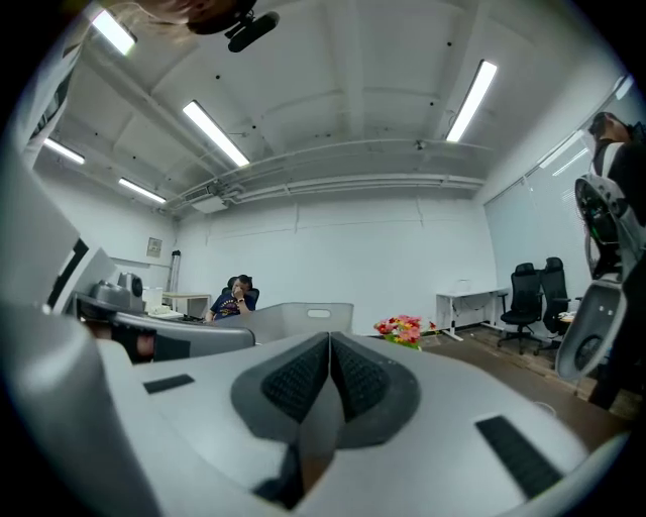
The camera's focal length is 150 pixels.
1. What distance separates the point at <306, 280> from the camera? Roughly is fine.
The depth of the point at <306, 280> is 2.7 metres.
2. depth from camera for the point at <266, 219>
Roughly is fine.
The depth of the point at <266, 219> is 3.1 metres.
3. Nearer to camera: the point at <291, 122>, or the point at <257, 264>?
Measured from the camera, the closer of the point at <291, 122> and the point at <257, 264> is the point at <291, 122>.
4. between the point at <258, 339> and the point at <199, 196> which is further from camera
From the camera's viewpoint, the farther of the point at <258, 339> and the point at <199, 196> is the point at <199, 196>.
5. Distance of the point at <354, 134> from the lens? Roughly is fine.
Seen from the camera, the point at <354, 134> lies at a depth of 2.4 metres.
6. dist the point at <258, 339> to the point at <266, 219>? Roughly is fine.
The point at <258, 339> and the point at <266, 219> sit about 3.2 metres from each other.
